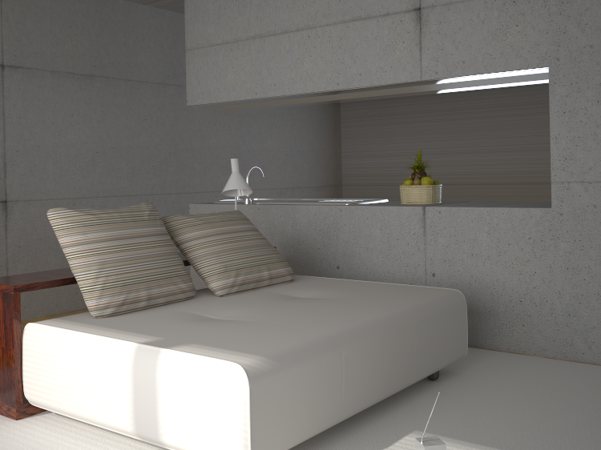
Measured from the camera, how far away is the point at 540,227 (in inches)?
192

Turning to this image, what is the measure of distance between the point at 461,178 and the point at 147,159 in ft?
14.1

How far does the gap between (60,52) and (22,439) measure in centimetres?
424

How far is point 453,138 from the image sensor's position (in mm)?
9562

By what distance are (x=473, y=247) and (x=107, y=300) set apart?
265 centimetres

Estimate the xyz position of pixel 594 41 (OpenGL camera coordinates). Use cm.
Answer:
(190, 119, -456)

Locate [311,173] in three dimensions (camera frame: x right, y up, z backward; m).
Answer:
(0.15, 0.73, -10.02)

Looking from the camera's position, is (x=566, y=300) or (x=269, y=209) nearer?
(x=566, y=300)

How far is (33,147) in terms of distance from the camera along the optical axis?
21.2ft

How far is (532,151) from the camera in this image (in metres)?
8.95

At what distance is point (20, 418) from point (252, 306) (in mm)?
1376

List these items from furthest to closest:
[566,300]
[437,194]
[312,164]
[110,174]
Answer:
[312,164] → [110,174] → [437,194] → [566,300]

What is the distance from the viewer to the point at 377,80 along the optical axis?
5532mm

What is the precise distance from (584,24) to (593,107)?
548mm

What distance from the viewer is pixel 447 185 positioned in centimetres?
966

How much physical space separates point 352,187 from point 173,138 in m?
3.50

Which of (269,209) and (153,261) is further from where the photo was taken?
(269,209)

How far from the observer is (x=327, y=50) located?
5.79m

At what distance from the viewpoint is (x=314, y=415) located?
3240mm

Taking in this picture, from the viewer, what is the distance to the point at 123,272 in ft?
13.1

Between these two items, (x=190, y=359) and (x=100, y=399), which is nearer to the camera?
(x=190, y=359)

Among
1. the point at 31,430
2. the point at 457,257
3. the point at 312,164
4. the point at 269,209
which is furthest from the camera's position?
the point at 312,164

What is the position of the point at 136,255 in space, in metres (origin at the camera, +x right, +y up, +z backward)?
(-0.95, -0.17, -4.11)
